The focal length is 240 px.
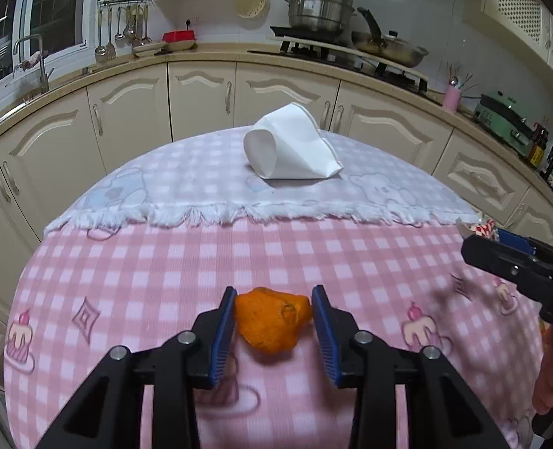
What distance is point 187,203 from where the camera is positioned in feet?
0.647

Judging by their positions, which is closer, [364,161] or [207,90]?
[364,161]

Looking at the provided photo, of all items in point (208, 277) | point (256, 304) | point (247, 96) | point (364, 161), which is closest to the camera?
point (256, 304)

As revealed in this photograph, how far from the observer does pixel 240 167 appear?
24.8 centimetres

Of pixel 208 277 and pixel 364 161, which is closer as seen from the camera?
pixel 208 277

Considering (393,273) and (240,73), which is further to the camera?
(240,73)

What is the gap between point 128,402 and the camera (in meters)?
0.046

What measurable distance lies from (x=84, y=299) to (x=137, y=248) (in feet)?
0.197

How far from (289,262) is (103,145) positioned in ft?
3.333

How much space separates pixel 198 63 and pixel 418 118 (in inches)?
35.10

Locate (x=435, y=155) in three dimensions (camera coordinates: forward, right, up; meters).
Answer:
(0.645, 0.541, 0.240)

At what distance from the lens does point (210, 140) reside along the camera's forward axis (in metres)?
0.293

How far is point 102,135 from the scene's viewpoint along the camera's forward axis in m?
0.730

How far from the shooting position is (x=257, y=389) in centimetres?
10.3

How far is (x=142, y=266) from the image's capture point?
148mm

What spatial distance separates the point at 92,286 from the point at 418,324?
24.0cm

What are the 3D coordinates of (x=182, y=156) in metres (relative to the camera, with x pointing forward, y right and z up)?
(0.255, -0.111, 0.081)

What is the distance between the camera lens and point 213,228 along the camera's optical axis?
0.183 m

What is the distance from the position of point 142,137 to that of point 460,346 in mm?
1256

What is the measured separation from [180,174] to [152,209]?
2.30 inches

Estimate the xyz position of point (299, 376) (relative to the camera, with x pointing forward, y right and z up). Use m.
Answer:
(0.111, 0.013, -0.085)

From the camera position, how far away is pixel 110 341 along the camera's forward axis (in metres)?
0.105

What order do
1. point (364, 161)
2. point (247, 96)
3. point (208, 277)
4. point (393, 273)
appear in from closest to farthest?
point (208, 277), point (393, 273), point (364, 161), point (247, 96)
